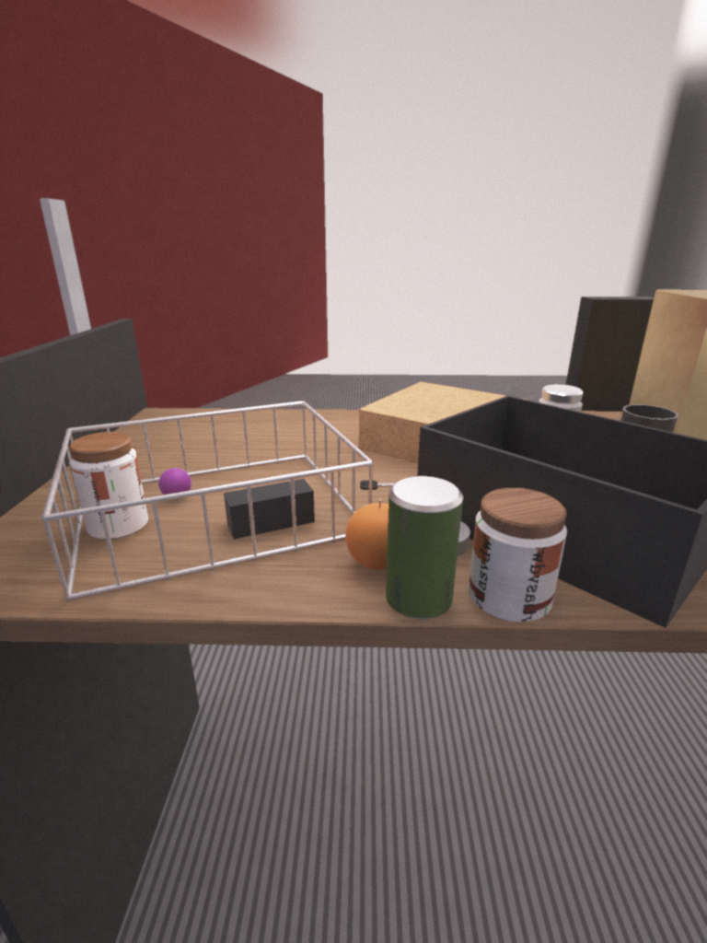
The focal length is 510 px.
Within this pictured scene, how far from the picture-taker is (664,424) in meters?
0.769

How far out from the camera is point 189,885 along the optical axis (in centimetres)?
106.3

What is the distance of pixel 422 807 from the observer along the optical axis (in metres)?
1.210

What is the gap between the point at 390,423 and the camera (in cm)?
81.8

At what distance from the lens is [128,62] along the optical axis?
119.39 inches

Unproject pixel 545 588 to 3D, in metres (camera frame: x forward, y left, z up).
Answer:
(0.459, -0.173, -0.106)

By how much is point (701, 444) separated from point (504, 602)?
0.318 metres

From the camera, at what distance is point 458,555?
0.576 metres

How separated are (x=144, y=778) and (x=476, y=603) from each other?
997 mm

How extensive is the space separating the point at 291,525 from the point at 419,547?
0.233m

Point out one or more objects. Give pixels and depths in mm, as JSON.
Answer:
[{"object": "ball", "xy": [174, 482], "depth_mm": 678}, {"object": "can", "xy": [423, 546], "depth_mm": 441}]

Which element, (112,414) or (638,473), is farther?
(112,414)

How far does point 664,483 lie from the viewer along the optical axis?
2.022 ft

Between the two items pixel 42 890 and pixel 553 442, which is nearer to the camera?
pixel 553 442

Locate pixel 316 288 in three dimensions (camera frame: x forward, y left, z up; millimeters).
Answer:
(5353, 393, 1926)

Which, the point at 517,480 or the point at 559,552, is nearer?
the point at 559,552

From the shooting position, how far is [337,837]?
114.9 cm

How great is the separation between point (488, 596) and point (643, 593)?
14.5cm
